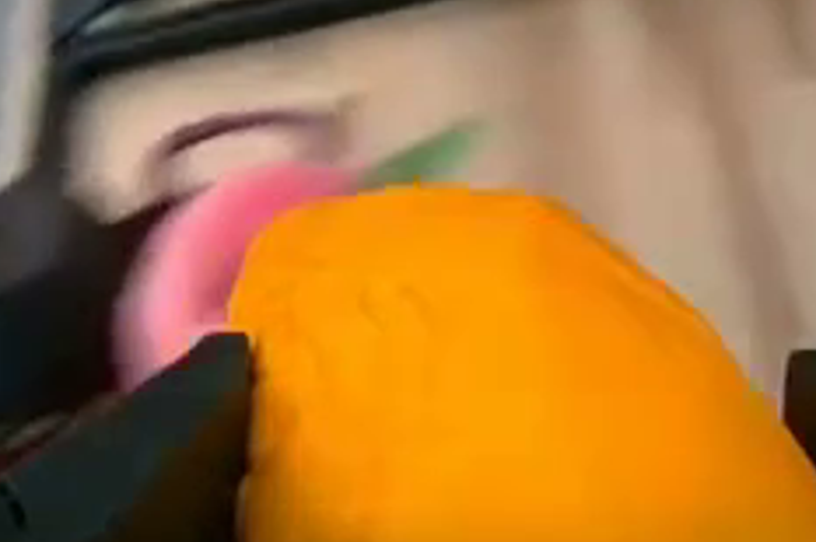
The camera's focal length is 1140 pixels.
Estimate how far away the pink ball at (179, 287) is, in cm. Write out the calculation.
True size ~ 5.9 cm
Edge pixels: (115, 357), (296, 162)
Size in the image = sqrt((296 - 115)**2 + (357 - 162)**2) = 266 px
Distance from the camera = focal length * true size / size in the image = 1140 * 5.9 / 266 = 25.3 cm
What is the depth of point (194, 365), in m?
0.100
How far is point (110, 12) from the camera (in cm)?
61.7
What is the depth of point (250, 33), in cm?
59.9
